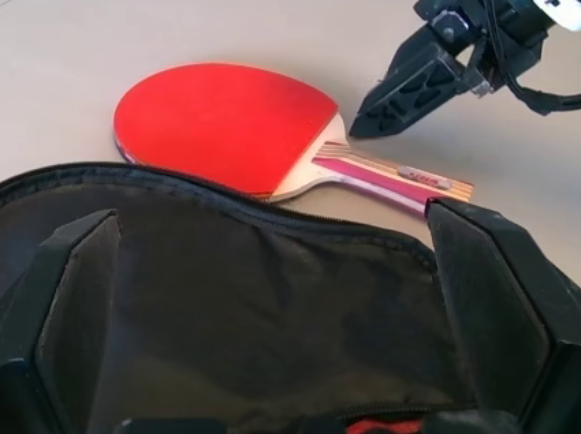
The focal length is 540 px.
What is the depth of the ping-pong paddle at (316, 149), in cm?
38.3
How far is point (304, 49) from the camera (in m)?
0.51
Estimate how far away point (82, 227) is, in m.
0.11
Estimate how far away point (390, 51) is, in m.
0.52
